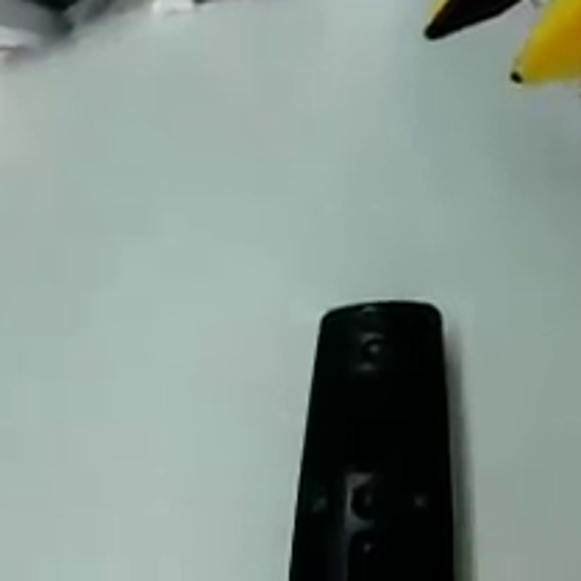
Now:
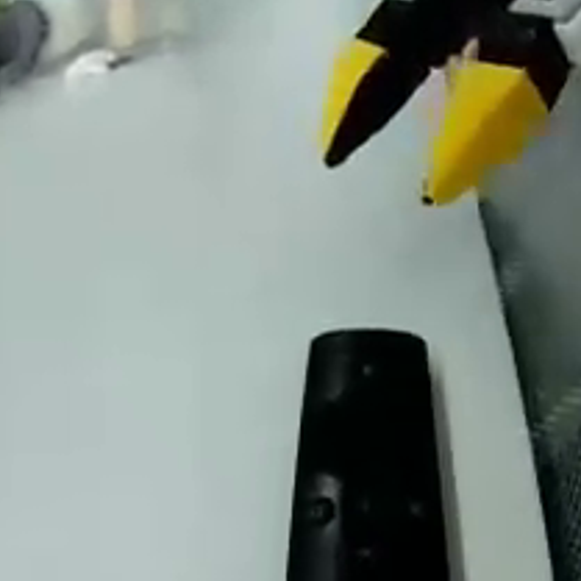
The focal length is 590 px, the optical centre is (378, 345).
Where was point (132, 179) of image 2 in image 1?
[243, 117]
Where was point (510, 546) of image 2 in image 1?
out of view
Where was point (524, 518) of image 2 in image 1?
out of view
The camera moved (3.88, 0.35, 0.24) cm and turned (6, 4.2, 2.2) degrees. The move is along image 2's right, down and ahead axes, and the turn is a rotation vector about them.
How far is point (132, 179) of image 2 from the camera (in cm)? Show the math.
In image 1: (243, 117)
Lens distortion: too large to triangulate
Depth: about 30.3 cm
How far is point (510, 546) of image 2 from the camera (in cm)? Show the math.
In image 1: out of view, so can't triangulate
Depth: about 14.7 cm
